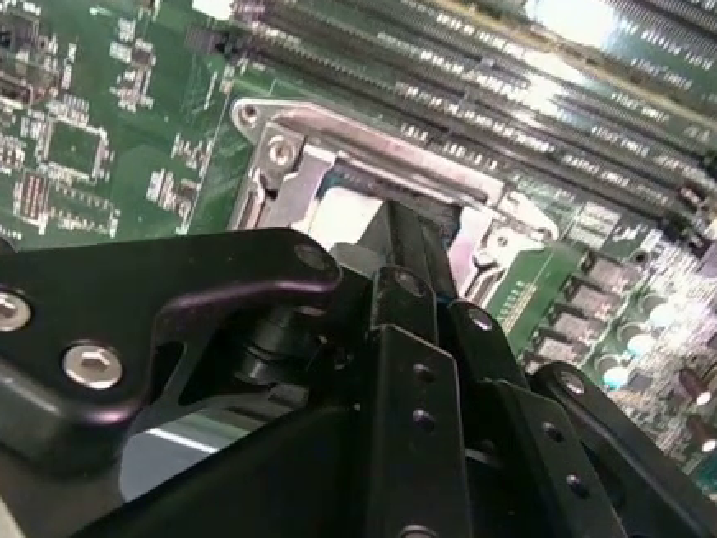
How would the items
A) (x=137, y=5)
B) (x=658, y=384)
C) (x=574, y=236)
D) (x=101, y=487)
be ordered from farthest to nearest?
(x=658, y=384) → (x=574, y=236) → (x=137, y=5) → (x=101, y=487)

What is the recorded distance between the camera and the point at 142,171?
19.7 centimetres

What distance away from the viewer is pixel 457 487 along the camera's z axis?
0.247 feet

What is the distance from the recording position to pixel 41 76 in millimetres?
184

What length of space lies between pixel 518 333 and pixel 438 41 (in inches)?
3.88

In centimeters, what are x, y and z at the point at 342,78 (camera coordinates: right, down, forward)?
(-0.4, -5.2, 17.9)

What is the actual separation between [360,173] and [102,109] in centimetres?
7.7

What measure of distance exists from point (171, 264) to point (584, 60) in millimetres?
131

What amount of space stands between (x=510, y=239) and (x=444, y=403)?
0.12 meters

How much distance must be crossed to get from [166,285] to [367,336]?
3.2 centimetres

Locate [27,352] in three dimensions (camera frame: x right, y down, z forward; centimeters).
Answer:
(-3.5, 0.9, 6.9)

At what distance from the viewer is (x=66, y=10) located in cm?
17.6

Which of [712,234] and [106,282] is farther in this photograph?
[712,234]

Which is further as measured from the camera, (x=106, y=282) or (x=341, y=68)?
(x=341, y=68)

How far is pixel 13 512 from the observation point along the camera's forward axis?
0.06 m

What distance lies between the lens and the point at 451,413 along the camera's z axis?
0.09 meters

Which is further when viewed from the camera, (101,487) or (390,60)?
(390,60)

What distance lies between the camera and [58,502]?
2.63 inches

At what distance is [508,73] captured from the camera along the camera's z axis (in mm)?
176

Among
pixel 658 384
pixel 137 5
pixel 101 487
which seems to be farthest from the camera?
pixel 658 384

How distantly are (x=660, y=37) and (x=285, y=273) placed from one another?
0.13 metres

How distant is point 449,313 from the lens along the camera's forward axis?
12.9 cm

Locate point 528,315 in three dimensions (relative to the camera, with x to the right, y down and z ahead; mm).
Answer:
(56, 15, 214)
